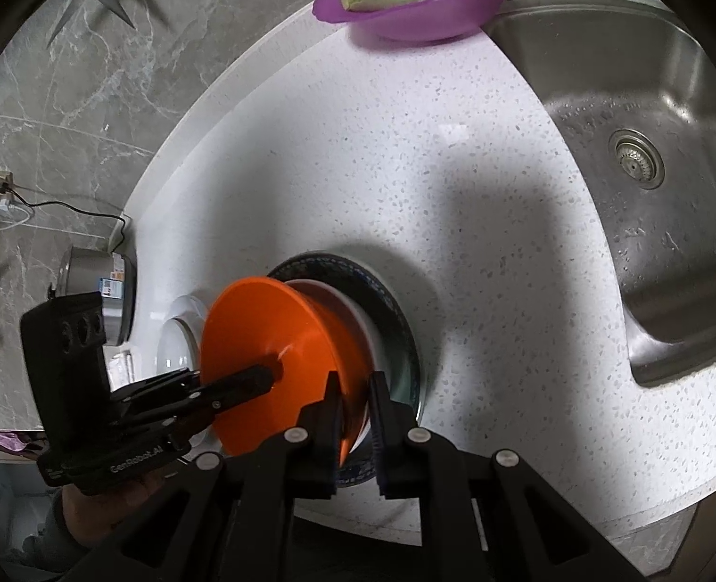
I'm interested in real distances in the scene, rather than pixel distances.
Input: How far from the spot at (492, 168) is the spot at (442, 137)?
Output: 49 mm.
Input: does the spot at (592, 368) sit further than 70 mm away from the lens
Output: Yes.
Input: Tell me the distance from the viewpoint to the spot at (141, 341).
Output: 499 mm.
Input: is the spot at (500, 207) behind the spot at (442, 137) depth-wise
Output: No.
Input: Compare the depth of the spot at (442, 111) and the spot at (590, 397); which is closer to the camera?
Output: The spot at (590, 397).
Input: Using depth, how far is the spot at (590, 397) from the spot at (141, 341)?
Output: 726 mm.
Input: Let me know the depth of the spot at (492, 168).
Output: 170 mm.
